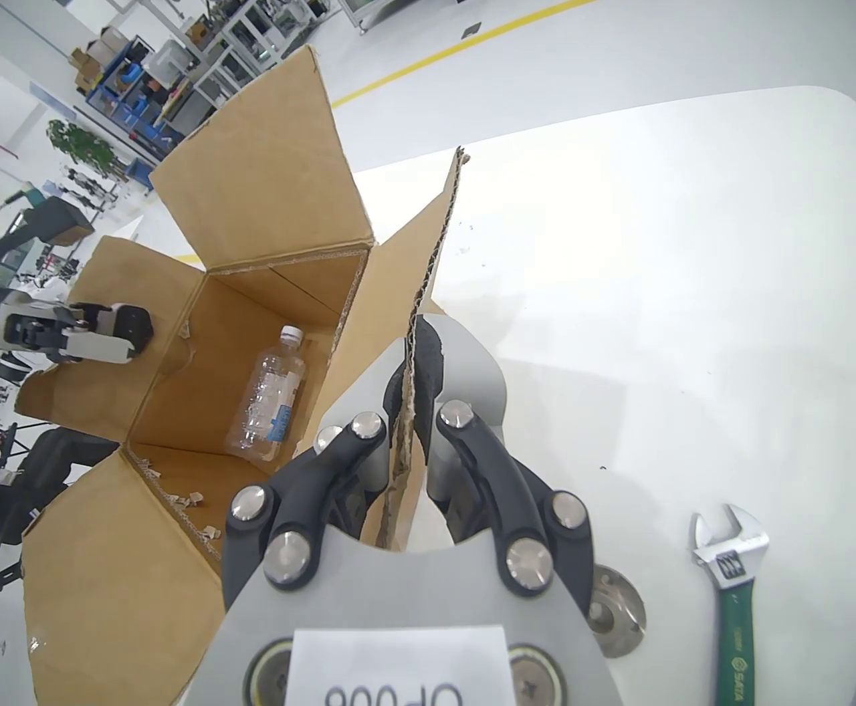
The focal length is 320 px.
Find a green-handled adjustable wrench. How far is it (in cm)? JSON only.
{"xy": [732, 559], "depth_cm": 17.9}
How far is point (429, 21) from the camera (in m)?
2.191
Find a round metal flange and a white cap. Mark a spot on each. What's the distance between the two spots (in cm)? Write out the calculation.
Round metal flange: at (616, 614), depth ≈ 19.1 cm
White cap: at (289, 334), depth ≈ 43.8 cm
Offset across the image ≈ 35.2 cm
Depth offset = 43.8 - 19.1 = 24.7 cm
Straight-line distance = √(offset across the image² + depth offset²) = √(35.2² + 24.7²) = 43.0 cm
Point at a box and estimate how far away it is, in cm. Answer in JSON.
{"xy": [123, 602], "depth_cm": 19.2}
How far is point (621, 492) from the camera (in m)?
0.231
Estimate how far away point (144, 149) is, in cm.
435.5
